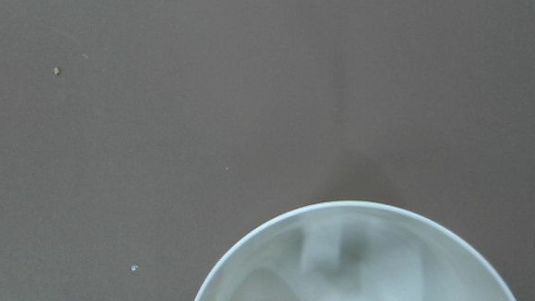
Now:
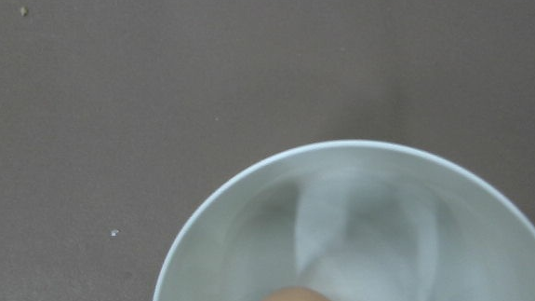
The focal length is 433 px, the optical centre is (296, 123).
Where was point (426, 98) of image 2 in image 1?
[407, 153]
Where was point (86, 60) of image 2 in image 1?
[111, 114]
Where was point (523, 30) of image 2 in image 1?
[488, 96]
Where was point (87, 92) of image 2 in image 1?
[112, 143]
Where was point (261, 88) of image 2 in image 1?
[266, 141]
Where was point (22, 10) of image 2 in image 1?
[55, 70]
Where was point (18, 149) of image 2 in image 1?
[48, 193]
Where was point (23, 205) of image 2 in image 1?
[52, 243]
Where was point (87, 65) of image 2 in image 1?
[113, 119]
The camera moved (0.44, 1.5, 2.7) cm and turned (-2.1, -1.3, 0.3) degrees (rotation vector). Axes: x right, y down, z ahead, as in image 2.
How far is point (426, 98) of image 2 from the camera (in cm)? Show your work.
In image 1: (407, 153)
Lens distortion: small
Without the rotation = (407, 153) rotated by (2.1, 1.3, -0.3) degrees = (417, 137)
Parallax in y = 137 - 98 = 39 px
Pixels from centre = 137 - 123 = 14 px
Depth = (focal length * move down - pixels from centre * move ahead) / parallax = (433 * 1.5 - 14 * 2.7) / 39 = (649.5 - 37.8) / 39 = 611.7 / 39 = 15.7 cm
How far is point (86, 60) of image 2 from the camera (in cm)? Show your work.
In image 1: (111, 114)
Lens distortion: small
Without the rotation = (111, 114) rotated by (2.1, 1.3, -0.3) degrees = (122, 99)
Parallax in y = 99 - 60 = 39 px
Pixels from centre = 99 - 123 = -24 px
Depth = (focal length * move down - pixels from centre * move ahead) / parallax = (433 * 1.5 - (-24) * 2.7) / 39 = (649.5 - (-64.8)) / 39 = 714.3 / 39 = 18.3 cm
